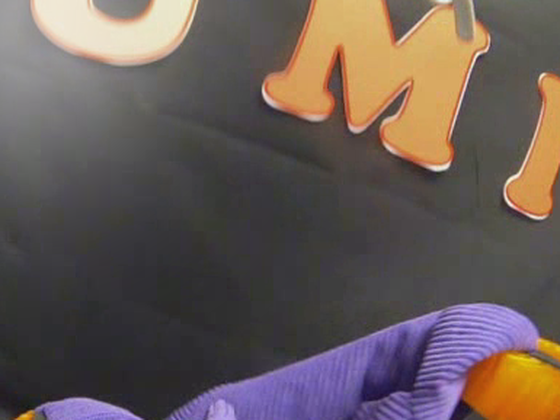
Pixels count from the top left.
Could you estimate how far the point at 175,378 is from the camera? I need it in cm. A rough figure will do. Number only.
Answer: 70
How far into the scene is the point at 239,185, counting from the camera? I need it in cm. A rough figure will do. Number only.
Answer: 65
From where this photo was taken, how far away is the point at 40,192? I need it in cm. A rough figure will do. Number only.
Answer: 64
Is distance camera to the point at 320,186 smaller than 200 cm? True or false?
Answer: True
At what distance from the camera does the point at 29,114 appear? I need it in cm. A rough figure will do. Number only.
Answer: 62
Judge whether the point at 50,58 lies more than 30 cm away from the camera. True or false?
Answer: True
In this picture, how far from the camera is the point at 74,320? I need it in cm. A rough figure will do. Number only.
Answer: 68
